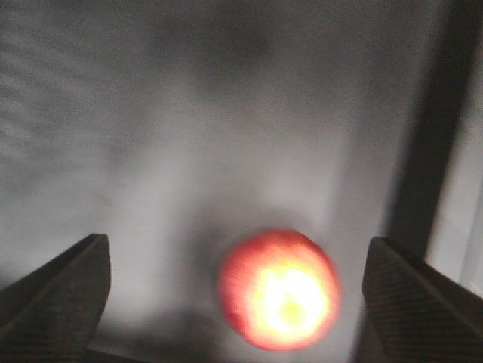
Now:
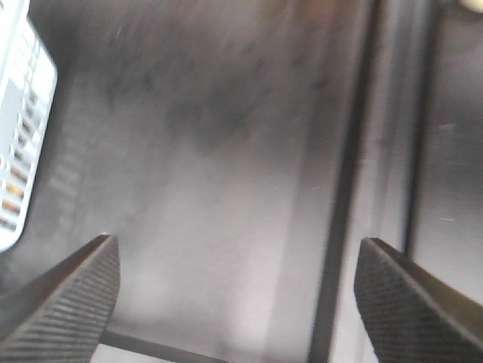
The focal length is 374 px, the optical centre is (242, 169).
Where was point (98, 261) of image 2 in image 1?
on the gripper
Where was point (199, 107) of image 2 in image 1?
[205, 28]
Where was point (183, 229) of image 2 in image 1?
[185, 217]
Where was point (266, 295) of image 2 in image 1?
hidden
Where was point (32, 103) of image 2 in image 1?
out of view
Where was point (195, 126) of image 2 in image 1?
[198, 60]
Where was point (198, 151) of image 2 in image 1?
[205, 100]
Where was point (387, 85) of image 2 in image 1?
out of view
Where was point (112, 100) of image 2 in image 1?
[70, 15]
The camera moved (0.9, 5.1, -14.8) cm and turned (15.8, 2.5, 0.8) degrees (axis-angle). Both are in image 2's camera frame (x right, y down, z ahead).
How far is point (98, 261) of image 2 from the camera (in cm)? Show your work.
Match in image 1: it moves with the camera, so can't triangulate
Depth ≈ 9.6 cm
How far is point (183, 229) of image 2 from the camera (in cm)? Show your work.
Match in image 1: (185, 217)
Lens distortion: small
Corrected for the turn = (185, 217) rotated by (-15.8, -2.5, -0.8) degrees = (164, 331)
Shift in y = 331 − 229 = 102 px
Pixels from centre = 331 − 169 = 162 px
Depth = (focal length × move down − pixels from centre × move ahead) ÷ shift = (374 × 5.1 − 162 × (-14.8)) ÷ 102 = (1907.4 − (-2397.6)) ÷ 102 = 4305 ÷ 102 = 42.2 cm
